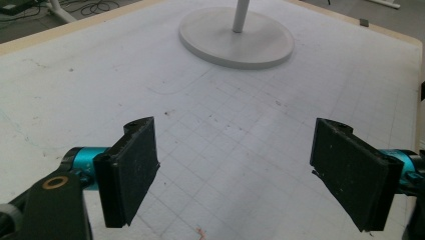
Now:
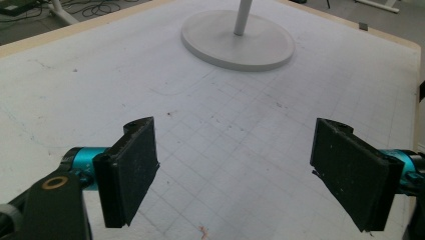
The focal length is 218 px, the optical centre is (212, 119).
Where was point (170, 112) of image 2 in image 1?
[168, 111]
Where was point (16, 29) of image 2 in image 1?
[14, 28]
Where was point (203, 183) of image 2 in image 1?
[201, 184]
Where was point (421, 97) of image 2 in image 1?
[422, 95]
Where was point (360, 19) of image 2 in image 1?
[361, 15]
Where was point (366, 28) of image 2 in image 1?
[367, 24]
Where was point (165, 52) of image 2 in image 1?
[163, 50]
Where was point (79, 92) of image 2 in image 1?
[75, 92]
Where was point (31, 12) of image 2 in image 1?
[29, 11]
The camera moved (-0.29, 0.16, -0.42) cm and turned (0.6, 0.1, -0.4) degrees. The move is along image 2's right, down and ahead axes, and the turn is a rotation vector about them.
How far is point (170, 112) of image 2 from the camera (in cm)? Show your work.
Same point in image 1: (168, 111)
Lens distortion: small
With the camera's turn undone = (168, 111) rotated by (-0.6, -0.1, 0.4) degrees = (168, 113)
Shift in x = 168 - 170 = -2 px, too small to triangulate
Estimated depth ≈ 26.4 cm
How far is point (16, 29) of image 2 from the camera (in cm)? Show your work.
Same point in image 1: (14, 28)
Lens distortion: small
With the camera's turn undone = (14, 28) rotated by (-0.6, -0.1, 0.4) degrees = (15, 29)
Shift in x = 15 - 16 = -1 px, too small to triangulate
Estimated depth ≈ 149.2 cm
